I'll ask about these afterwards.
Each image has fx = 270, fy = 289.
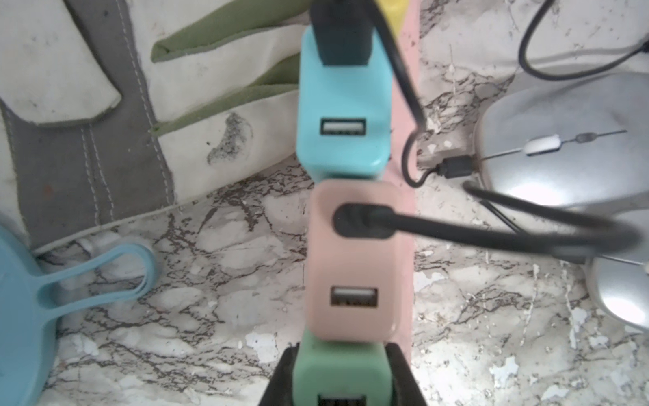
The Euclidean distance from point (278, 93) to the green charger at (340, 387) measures 11.7 centimetres.
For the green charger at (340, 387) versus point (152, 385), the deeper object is point (152, 385).
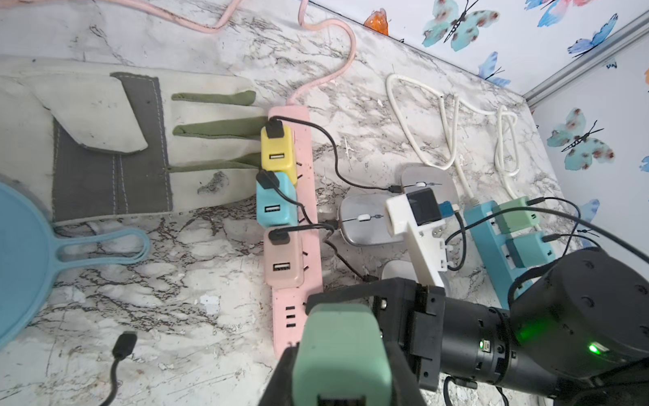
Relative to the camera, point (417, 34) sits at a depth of 53.5 centimetres.
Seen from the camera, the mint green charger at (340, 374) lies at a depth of 6.7 centimetres.
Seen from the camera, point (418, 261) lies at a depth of 23.4 centimetres.
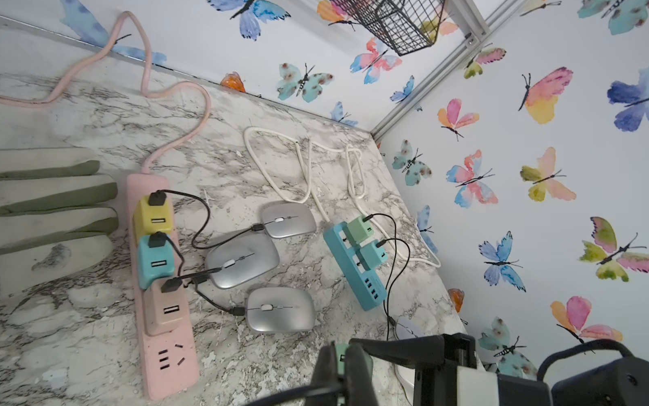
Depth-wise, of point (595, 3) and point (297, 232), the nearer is point (297, 232).
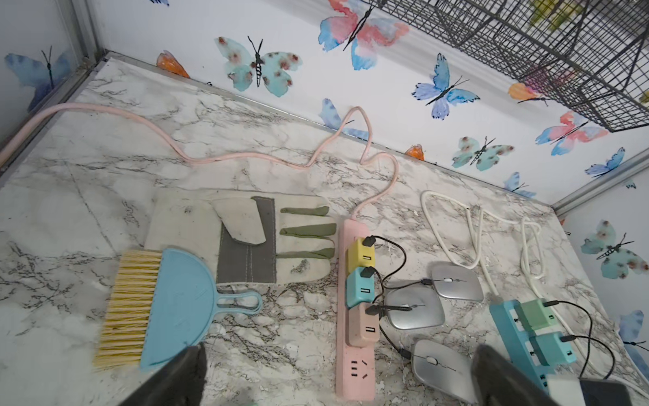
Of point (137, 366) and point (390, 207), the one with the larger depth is point (390, 207).
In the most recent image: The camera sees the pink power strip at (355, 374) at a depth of 33.0 centimetres.
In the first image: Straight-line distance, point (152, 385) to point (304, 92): 15.5 centimetres.
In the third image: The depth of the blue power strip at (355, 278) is 50.8 centimetres.
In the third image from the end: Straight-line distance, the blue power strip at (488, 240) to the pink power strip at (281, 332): 34.0 centimetres.
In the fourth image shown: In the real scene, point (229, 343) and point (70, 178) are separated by 27.8 centimetres, point to point.
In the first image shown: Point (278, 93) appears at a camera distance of 13.4 centimetres.
